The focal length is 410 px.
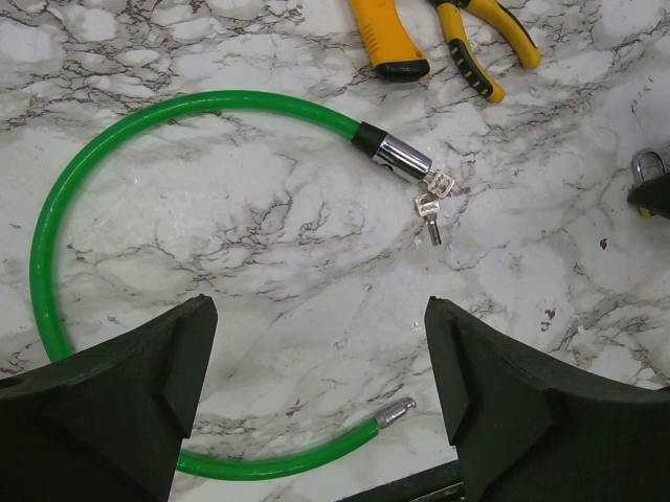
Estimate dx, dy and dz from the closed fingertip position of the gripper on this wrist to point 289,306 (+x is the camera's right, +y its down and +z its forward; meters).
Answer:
(-0.028, 0.017, 0.143)

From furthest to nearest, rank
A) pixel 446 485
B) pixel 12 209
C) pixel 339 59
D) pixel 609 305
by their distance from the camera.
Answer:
pixel 609 305 → pixel 446 485 → pixel 339 59 → pixel 12 209

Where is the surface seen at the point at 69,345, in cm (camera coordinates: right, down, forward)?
(-17.3, 5.8, 26.2)

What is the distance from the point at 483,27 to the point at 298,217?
0.213 meters

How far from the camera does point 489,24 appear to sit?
325mm

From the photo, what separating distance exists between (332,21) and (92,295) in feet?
0.831

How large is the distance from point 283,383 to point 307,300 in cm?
6.1

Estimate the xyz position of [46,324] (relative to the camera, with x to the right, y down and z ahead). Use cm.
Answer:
(-18.1, 4.3, 25.2)

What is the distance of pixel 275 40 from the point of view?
289 millimetres

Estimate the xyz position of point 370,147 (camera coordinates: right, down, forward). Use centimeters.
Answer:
(2.2, -7.5, 28.6)

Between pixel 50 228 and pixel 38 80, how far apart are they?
0.095 meters

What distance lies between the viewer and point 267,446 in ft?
0.950

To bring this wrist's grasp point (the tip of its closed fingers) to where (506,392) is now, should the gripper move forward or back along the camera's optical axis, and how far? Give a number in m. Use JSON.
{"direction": "back", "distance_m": 0.069}

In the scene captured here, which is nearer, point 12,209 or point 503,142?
point 12,209

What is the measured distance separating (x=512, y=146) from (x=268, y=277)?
22.0 centimetres

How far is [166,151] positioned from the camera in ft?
0.899

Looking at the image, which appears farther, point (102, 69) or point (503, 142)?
point (503, 142)

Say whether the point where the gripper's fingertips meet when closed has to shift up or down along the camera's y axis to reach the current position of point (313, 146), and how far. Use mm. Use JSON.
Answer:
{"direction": "up", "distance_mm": 97}

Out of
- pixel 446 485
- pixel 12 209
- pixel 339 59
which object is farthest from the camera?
pixel 446 485

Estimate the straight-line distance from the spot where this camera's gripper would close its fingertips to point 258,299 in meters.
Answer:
0.147

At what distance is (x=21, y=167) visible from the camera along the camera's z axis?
0.256 metres

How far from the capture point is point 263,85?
0.287 metres

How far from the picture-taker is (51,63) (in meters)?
0.259

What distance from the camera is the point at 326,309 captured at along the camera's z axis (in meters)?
0.298

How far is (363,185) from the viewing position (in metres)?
0.303

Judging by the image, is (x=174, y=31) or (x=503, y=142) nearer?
(x=174, y=31)

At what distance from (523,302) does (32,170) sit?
0.365 metres
